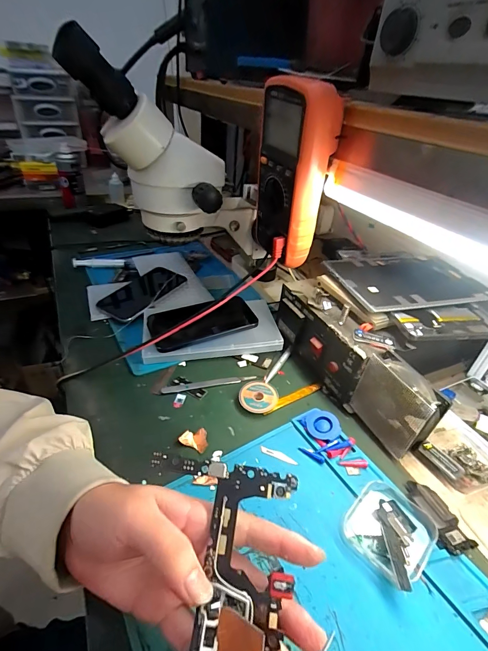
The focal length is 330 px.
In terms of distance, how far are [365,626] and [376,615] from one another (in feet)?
0.04

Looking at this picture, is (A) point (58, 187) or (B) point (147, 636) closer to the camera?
(B) point (147, 636)

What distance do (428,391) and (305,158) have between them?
0.25m

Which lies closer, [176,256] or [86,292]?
[86,292]

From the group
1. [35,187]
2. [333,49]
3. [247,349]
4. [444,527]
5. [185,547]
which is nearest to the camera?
[185,547]

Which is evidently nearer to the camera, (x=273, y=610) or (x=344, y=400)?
(x=273, y=610)

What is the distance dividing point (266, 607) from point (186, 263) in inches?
21.55

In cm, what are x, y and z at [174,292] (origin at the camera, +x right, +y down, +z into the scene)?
(-11.4, -5.4, 54.7)

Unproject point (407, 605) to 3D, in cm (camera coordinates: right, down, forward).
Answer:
(12.2, 20.9, 24.8)

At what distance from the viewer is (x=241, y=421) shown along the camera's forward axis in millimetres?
377

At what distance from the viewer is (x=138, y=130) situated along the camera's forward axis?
0.37 metres

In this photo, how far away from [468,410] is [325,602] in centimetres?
28.9

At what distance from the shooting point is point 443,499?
321mm

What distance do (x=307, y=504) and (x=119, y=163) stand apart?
89.5 centimetres

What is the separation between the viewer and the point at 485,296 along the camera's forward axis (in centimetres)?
42.4

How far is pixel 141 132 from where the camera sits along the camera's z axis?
0.37 meters

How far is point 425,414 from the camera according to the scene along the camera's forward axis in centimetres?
30.2

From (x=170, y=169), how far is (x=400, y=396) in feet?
1.18

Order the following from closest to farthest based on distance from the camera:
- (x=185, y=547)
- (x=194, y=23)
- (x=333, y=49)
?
(x=185, y=547) < (x=333, y=49) < (x=194, y=23)

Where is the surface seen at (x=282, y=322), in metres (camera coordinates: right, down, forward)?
(0.055, -0.004, 0.478)

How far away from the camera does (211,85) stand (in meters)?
0.57

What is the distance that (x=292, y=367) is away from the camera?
459 mm

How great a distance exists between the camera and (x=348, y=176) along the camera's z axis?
33.5 cm
